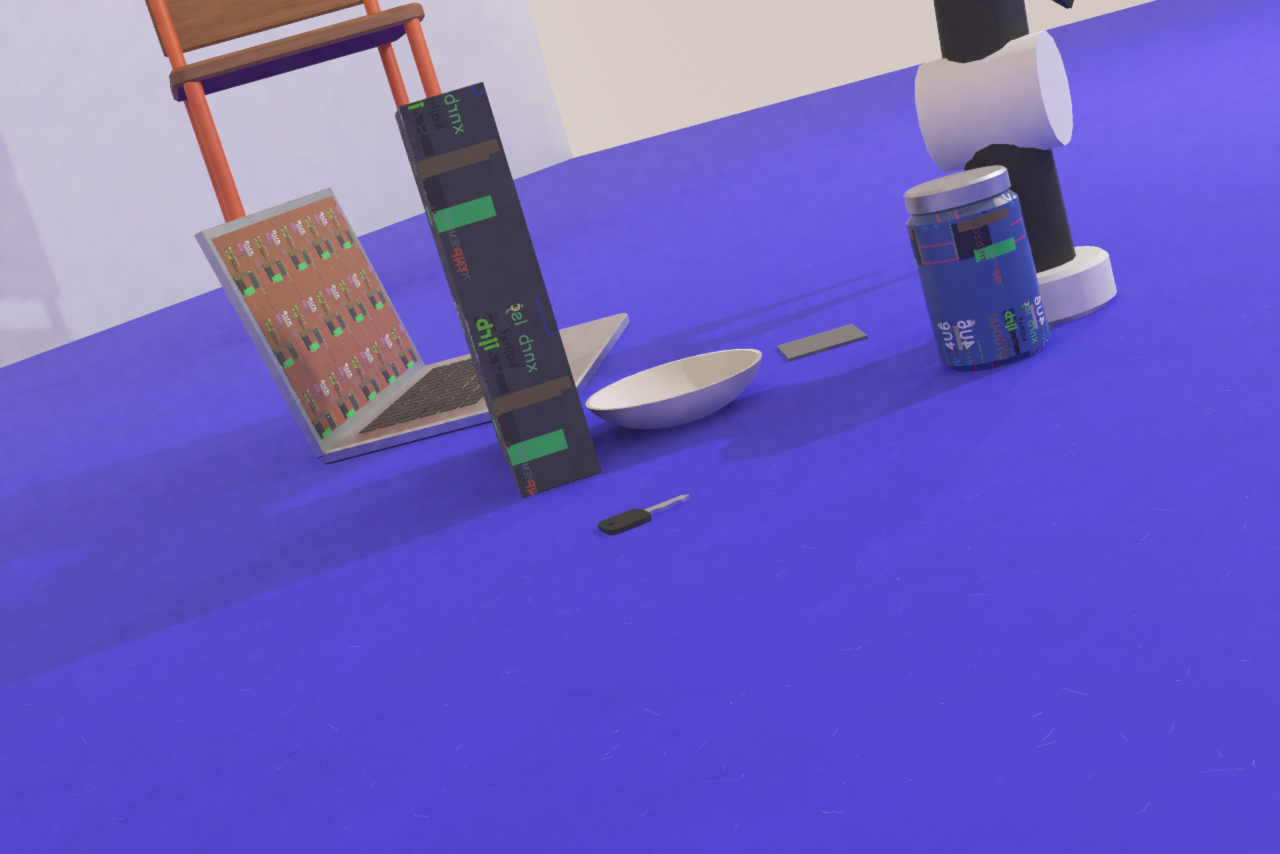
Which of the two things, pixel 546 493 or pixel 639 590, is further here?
pixel 546 493

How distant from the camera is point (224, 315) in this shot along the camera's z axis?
3.388 m

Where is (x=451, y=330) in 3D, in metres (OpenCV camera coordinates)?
(-0.241, -0.123, 2.004)

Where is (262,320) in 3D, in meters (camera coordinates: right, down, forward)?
(-0.323, -0.091, 1.344)

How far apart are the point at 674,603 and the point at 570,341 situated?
82.4 cm

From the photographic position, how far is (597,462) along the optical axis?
103.8 centimetres

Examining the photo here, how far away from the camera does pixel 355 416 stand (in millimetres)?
1444

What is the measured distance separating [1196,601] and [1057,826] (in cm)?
15.7

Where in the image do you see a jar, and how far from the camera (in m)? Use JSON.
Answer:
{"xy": [976, 269], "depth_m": 0.988}

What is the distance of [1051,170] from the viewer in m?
1.081

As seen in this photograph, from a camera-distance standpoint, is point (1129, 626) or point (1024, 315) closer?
point (1129, 626)

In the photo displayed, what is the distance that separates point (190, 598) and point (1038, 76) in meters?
0.655

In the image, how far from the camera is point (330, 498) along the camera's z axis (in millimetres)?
1210

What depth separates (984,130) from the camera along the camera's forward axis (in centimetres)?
106.2

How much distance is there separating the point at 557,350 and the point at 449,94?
0.576 ft

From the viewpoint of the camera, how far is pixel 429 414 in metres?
1.369

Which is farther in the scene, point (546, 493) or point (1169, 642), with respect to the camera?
point (546, 493)

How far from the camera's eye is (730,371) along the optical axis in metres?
1.166

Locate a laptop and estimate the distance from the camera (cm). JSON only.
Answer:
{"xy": [352, 333], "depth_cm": 152.3}
